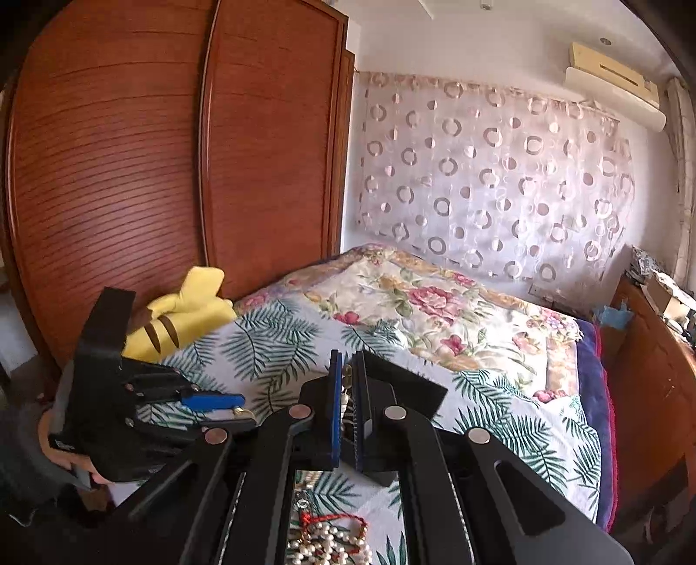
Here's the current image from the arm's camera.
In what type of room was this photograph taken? A bedroom.
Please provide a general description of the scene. The photograph shows a bed covered with leaf-patterned and floral fabrics, beside a large reddish-brown wardrobe. A yellow plush toy, a dark box-like object and beaded jewellery rest on the bed, with black gripper parts in the foreground. A curtain with a ring pattern hangs on the far wall, and an air conditioner is mounted high on the right.
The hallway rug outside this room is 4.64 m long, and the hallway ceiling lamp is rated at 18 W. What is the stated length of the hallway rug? 4.64 m.
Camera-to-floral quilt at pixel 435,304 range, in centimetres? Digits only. 114.5
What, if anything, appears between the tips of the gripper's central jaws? A strand of pale beads.
